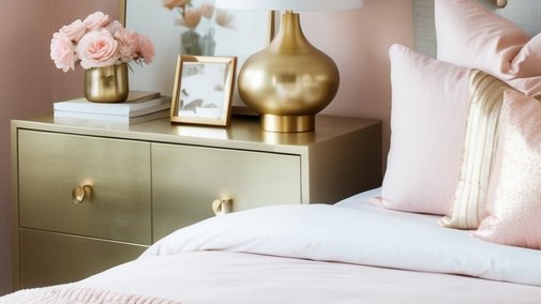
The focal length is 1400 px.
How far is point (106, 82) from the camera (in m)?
3.805
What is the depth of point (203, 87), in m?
3.805
